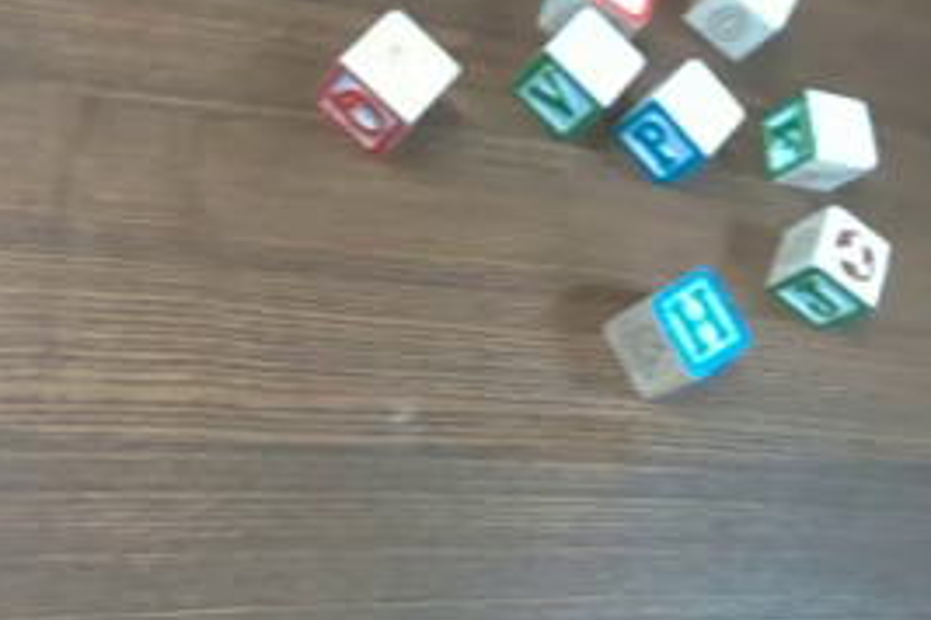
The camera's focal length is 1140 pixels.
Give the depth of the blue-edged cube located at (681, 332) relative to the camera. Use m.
about 0.369 meters
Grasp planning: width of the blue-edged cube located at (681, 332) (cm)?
about 3.0 centimeters
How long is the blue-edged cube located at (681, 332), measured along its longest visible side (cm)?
about 4.3 centimeters
